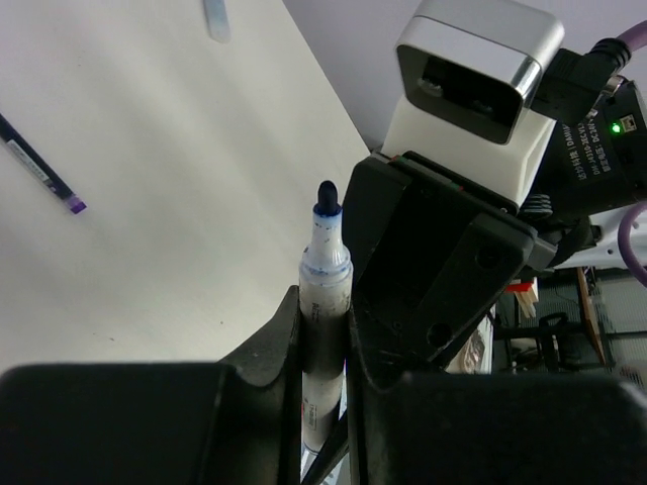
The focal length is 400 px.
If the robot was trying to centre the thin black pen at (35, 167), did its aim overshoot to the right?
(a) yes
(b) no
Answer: (a) yes
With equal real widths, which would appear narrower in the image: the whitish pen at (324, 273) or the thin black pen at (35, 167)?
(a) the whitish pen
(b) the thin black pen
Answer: (b) the thin black pen
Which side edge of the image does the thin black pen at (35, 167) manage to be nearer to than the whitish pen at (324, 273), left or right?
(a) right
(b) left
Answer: (b) left
